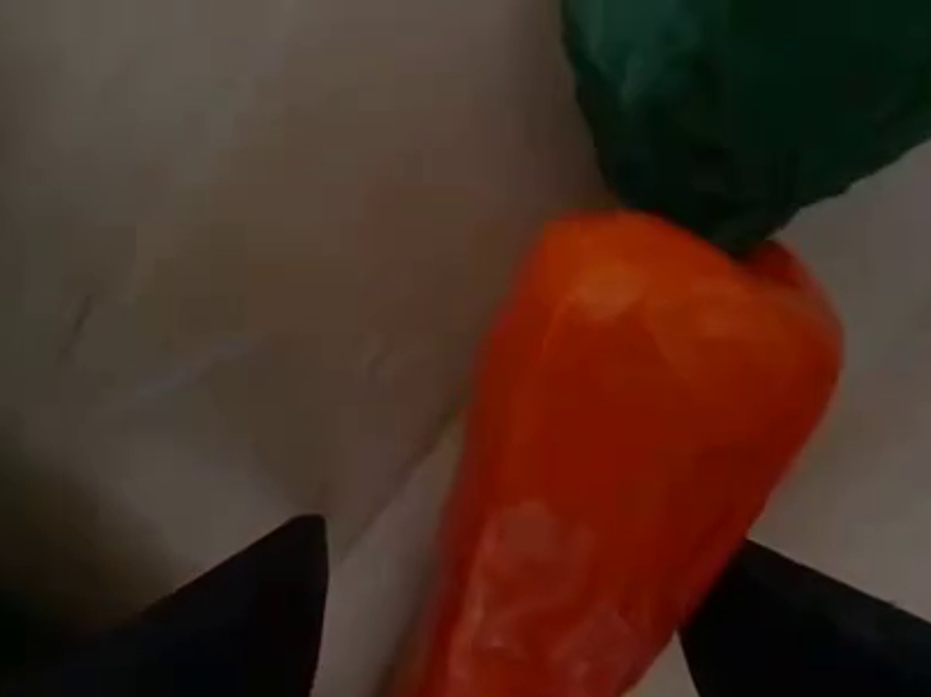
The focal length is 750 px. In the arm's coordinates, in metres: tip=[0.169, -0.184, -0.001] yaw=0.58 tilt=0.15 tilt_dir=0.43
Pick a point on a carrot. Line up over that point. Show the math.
Carrot: at (620, 483)
Spot straight below the gripper: (506, 552)
Error right in the picture ≈ 0.003 m
Error up in the picture ≈ 0.025 m
Picture right, in the arm's axes = (cos(yaw), sin(yaw)) = (cos(0.58), sin(0.58)) = (0.836, 0.548)
Picture up, in the arm's axes = (-sin(yaw), cos(yaw)) = (-0.548, 0.836)
Move = error right * picture right + error up * picture up = 0.003 * (0.836, 0.548) + 0.025 * (-0.548, 0.836) = (-0.011, 0.023) m
Goal = tip + move = (0.169, -0.184) + (-0.011, 0.023) = (0.158, -0.161) m
Length of the move = sqrt((-0.011)^2 + 0.023^2) = 0.025 m
Lined up to begin with (within 0.02 m)? 0.025 >= 0.02, so no
